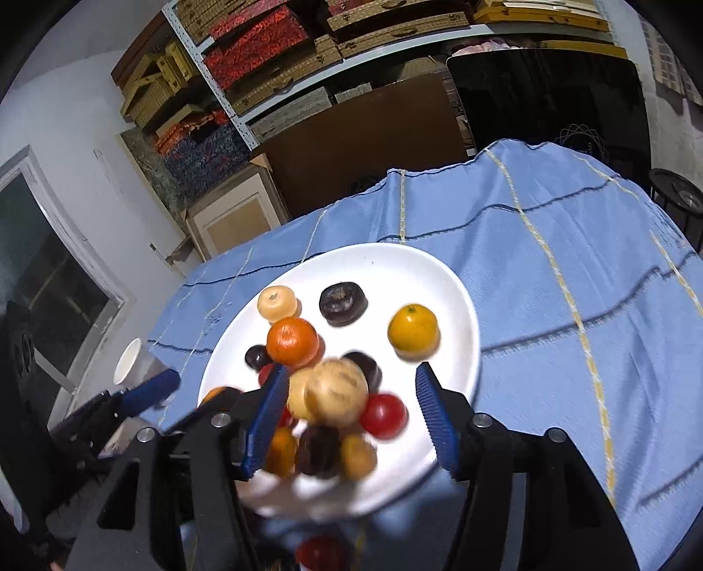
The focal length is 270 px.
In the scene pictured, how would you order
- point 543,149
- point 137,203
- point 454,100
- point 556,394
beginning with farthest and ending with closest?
point 137,203
point 454,100
point 543,149
point 556,394

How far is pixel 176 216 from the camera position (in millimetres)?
1288

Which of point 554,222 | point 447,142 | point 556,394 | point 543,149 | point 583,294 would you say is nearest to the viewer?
point 556,394

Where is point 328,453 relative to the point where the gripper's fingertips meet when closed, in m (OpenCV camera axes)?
(-0.015, 0.053, 0.009)

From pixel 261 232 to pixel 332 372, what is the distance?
1225 mm

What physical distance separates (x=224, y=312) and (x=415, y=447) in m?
0.349

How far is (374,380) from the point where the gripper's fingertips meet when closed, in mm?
57

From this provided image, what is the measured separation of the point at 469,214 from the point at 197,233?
4.822 ft

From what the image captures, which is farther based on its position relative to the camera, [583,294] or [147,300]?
[147,300]

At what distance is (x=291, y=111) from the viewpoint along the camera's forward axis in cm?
94.9

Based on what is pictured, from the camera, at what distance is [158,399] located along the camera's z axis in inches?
5.95

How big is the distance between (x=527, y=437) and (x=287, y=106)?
128.4 centimetres

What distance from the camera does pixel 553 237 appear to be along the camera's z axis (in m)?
0.209

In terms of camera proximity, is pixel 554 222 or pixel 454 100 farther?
pixel 454 100

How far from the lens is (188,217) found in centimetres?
127.5

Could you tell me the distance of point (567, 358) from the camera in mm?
141

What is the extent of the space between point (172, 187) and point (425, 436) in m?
1.748

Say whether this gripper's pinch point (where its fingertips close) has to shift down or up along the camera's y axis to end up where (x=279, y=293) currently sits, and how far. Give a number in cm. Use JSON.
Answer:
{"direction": "up", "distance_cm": 4.2}

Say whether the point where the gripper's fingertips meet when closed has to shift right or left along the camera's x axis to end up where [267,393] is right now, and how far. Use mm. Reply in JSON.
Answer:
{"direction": "left", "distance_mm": 32}

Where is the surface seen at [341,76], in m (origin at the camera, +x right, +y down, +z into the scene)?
(-0.049, -0.928, 0.841)

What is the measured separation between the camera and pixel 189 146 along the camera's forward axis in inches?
43.48

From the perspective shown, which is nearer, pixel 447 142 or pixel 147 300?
pixel 447 142

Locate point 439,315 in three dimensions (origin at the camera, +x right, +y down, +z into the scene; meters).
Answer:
(0.066, 0.012, 0.200)

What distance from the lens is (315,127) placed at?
95.4 cm

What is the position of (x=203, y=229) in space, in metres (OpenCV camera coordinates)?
(-0.824, -0.385, 1.293)

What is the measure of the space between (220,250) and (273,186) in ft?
1.628

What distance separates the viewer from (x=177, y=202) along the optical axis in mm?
1287
